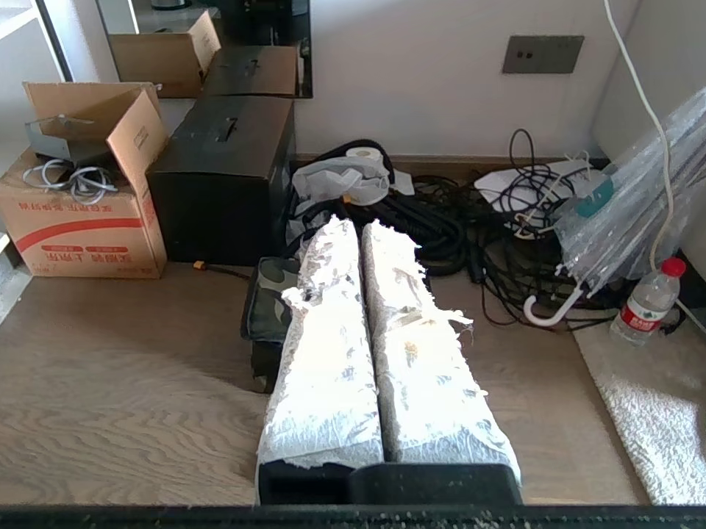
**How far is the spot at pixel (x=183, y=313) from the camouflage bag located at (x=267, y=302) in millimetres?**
Approximately 297 millimeters

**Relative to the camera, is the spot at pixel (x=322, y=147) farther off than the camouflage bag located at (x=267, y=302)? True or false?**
True

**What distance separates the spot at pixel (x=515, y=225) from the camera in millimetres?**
Approximately 1137 millimeters

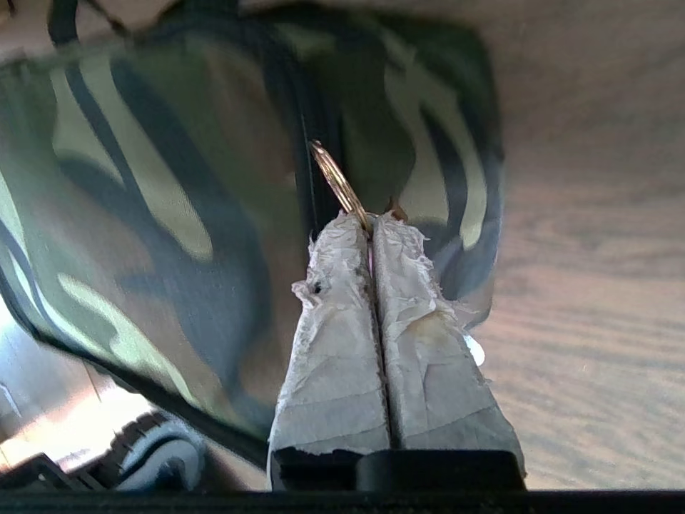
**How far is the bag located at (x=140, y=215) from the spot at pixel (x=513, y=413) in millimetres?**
Approximately 281 millimeters

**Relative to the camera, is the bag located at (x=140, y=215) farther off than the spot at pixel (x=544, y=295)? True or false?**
False

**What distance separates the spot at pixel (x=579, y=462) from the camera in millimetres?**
Approximately 314 millimeters

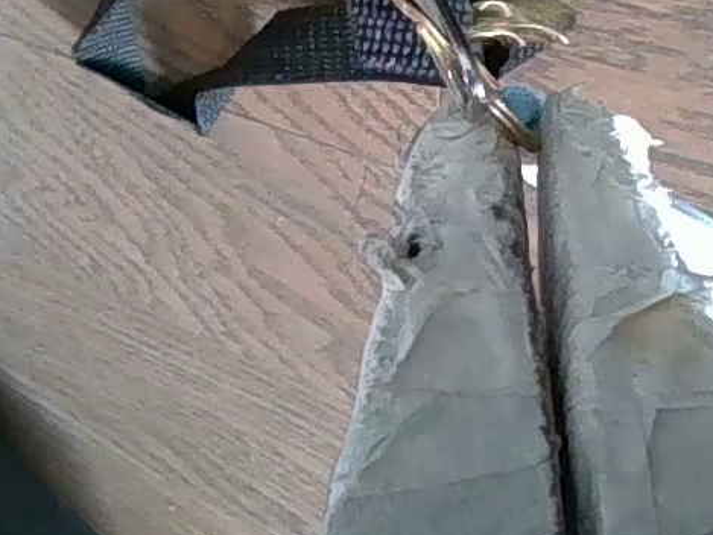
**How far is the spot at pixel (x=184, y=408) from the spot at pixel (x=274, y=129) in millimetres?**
Approximately 200 millimeters

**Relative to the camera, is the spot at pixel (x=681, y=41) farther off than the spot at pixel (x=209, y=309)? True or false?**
False

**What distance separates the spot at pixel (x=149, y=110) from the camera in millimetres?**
Approximately 404 millimeters

